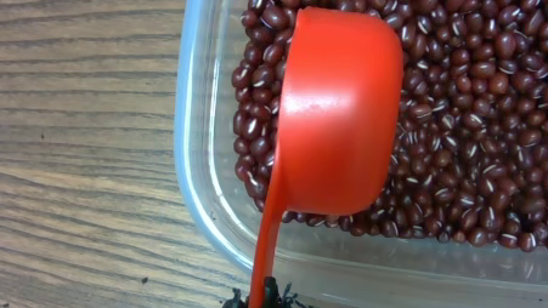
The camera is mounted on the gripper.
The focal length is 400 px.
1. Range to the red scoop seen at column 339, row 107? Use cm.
~9.9 centimeters
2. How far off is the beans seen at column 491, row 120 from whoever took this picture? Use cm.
~14.8 centimeters
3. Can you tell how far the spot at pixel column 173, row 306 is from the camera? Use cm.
~18.0 centimeters
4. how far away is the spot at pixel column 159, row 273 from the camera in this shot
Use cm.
~18.2 centimeters
